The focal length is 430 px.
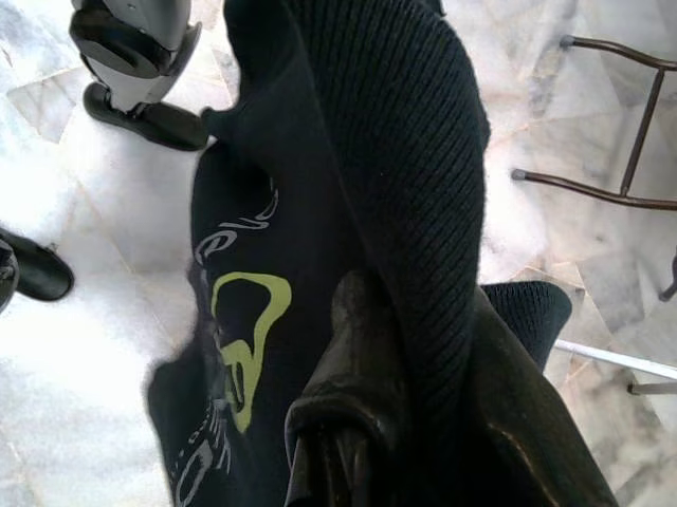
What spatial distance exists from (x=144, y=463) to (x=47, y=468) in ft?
0.437

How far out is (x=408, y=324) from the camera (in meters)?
0.062

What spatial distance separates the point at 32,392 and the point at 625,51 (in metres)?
1.389

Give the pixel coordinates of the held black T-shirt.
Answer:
(244, 350)

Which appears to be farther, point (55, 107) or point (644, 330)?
point (644, 330)

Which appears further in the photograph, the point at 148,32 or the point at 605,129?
the point at 605,129

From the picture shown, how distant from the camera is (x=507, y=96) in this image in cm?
100.5

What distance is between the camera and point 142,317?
2.263 ft

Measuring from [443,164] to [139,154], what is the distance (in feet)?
2.428

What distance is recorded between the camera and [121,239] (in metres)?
0.684

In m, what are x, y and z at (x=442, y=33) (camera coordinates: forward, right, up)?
(0.062, 0.015, 0.032)

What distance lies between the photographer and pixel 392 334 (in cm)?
6.2

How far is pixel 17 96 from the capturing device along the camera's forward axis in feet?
2.118

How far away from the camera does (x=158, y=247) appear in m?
0.703

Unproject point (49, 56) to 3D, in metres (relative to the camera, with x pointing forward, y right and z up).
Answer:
(0.663, -0.453, 0.302)

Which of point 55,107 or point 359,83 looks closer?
point 359,83

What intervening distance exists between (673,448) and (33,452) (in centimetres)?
149.5

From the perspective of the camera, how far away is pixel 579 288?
1.061 m
